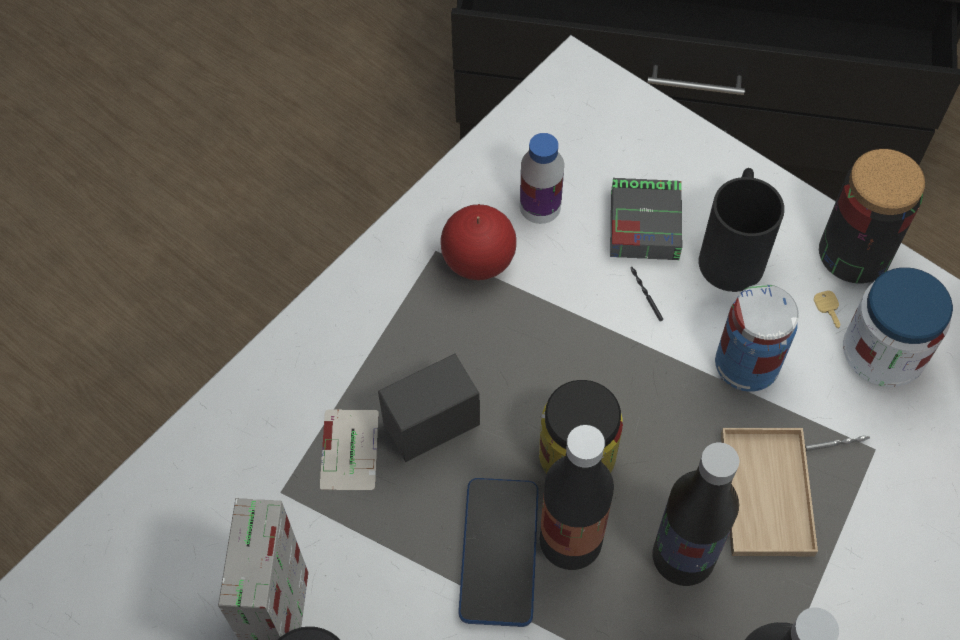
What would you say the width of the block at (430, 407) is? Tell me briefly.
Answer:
Approximately 0.3 feet.
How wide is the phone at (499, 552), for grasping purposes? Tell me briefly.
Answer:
Roughly 0.2 feet.
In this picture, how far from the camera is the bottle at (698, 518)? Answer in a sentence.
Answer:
It's about 3.7 feet away.
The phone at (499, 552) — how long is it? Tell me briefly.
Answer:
Approximately 0.5 feet.
